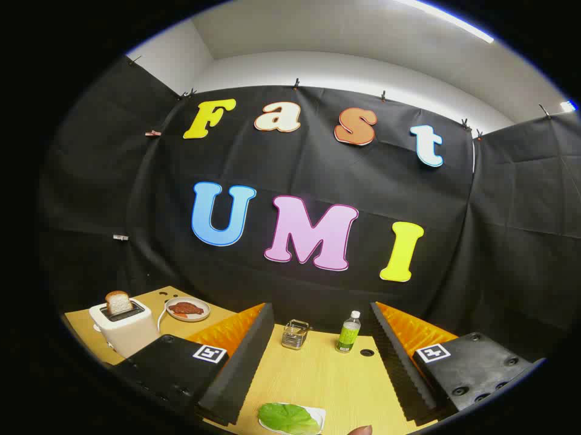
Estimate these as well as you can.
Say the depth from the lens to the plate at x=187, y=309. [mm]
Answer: 684 mm.
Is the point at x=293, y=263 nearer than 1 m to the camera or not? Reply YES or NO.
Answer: YES.
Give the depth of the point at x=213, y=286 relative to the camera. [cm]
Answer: 86.2 cm.
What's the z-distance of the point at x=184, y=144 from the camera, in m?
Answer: 0.942 m.
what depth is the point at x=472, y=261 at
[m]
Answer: 0.605 m.
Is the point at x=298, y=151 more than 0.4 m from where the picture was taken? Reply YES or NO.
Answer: YES.
